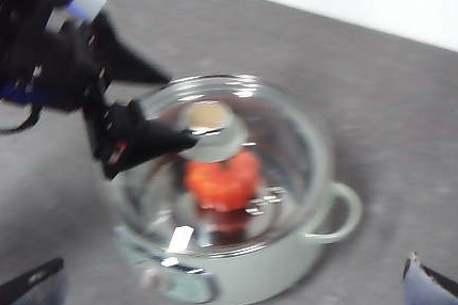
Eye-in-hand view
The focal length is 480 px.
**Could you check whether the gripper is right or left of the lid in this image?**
right

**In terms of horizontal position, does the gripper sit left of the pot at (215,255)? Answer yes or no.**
no

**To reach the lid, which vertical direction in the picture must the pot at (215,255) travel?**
up

